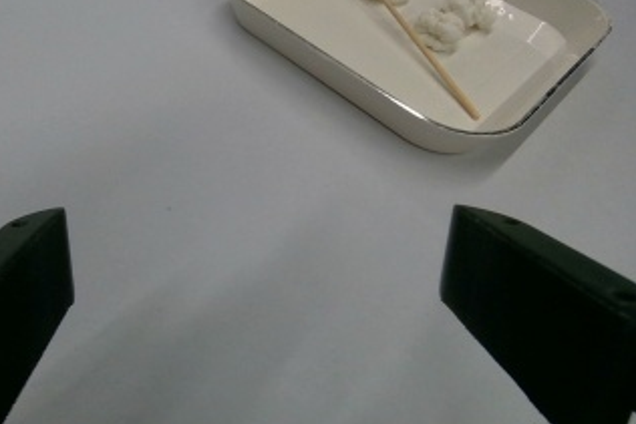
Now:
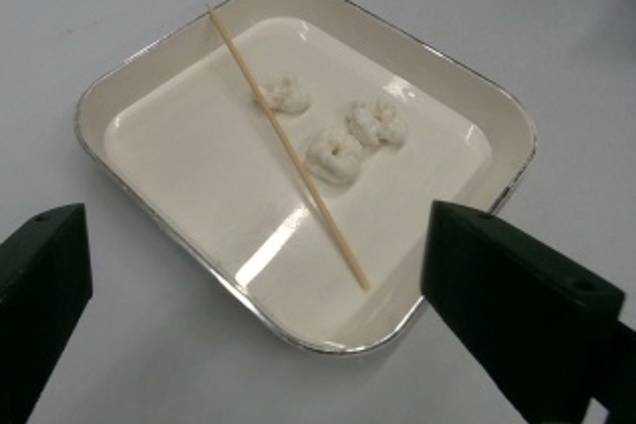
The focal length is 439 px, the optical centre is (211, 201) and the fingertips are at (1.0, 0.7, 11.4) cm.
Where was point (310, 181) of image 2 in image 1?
[421, 44]
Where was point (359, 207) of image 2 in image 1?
[461, 68]
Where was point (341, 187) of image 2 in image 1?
[444, 53]
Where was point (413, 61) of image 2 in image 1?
out of view
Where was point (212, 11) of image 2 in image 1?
out of view
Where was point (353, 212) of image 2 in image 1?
[456, 70]
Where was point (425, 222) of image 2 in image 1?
[512, 87]
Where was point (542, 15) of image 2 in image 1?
out of view
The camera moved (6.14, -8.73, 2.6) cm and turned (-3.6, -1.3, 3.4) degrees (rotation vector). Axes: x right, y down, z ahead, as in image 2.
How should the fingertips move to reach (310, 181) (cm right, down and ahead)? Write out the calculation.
Same point in image 1: (421, 44)
Lens distortion: small
Corrected for the turn = (421, 44) rotated by (3.6, 1.3, -3.4) degrees = (428, -3)
Parallax in y = -3 - 181 = -184 px
Pixels from centre = -3 - 201 = -204 px
Depth = (focal length · move down - pixels from centre · move ahead) / parallax = (439 · (-8.73) - (-204) · 2.6) / (-184) = (-3832.47 - (-530.4)) / (-184) = -3302.07 / (-184) = 17.9 cm
Right of the camera = (x - centre x) · depth / focal length = (310 - 211) · 17.9 / 439 = 4.0 cm
Down from the camera = (y - centre y) · depth / focal length = (181 - 201) · 17.9 / 439 = -0.8 cm
Offset = (right, down, depth) - fingertips = (4.0, -0.8, 17.9) - (1.0, 0.7, 11.4) = (3.0, -1.5, 6.5) cm
Between the fingers? no
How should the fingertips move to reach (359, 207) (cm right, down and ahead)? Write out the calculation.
Same point in image 1: (461, 68)
Lens distortion: small
Corrected for the turn = (461, 68) rotated by (3.6, 1.3, -3.4) degrees = (471, 20)
Parallax in y = 20 - 207 = -187 px
Pixels from centre = 20 - 201 = -181 px
Depth = (focal length · move down - pixels from centre · move ahead) / parallax = (439 · (-8.73) - (-181) · 2.6) / (-187) = (-3832.47 - (-470.6)) / (-187) = -3361.87 / (-187) = 18.0 cm
Right of the camera = (x - centre x) · depth / focal length = (359 - 211) · 18.0 / 439 = 6.1 cm
Down from the camera = (y - centre y) · depth / focal length = (207 - 201) · 18.0 / 439 = 0.2 cm
Offset = (right, down, depth) - fingertips = (6.1, 0.2, 18.0) - (1.0, 0.7, 11.4) = (5.1, -0.5, 6.6) cm
Between the fingers? no
